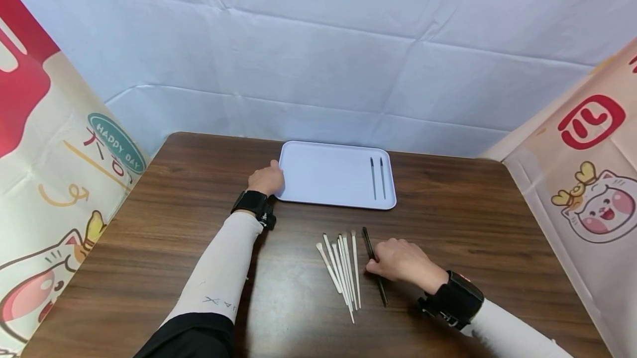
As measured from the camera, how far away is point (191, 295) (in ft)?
1.034

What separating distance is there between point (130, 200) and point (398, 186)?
2.202ft

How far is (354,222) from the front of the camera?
55.9 cm

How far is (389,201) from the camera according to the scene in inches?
23.24

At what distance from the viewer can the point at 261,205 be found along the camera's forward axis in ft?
1.528

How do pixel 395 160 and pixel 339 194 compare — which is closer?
pixel 339 194

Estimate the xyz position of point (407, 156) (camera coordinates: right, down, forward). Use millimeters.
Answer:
(277, -72, 697)

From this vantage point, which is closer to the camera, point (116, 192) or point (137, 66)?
point (137, 66)

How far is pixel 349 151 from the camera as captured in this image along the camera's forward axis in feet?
2.332

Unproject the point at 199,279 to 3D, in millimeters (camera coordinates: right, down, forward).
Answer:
(-158, 157, 332)

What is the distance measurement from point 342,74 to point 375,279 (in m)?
0.479

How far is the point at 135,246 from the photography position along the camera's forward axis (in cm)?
50.0

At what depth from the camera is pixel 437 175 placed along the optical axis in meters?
0.664

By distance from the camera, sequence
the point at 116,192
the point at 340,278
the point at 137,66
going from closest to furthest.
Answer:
the point at 340,278
the point at 137,66
the point at 116,192

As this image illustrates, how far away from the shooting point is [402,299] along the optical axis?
0.465 metres

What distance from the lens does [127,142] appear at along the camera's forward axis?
711 mm

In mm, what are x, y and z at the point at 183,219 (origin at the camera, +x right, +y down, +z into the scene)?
(-299, 104, 548)

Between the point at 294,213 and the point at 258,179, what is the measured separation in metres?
0.122

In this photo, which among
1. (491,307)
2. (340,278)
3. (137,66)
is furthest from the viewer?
(137,66)

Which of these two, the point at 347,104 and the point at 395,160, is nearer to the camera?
the point at 347,104

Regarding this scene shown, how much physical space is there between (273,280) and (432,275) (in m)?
0.293

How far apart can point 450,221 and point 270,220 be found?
1.401 feet

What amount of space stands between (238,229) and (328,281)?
0.712 feet
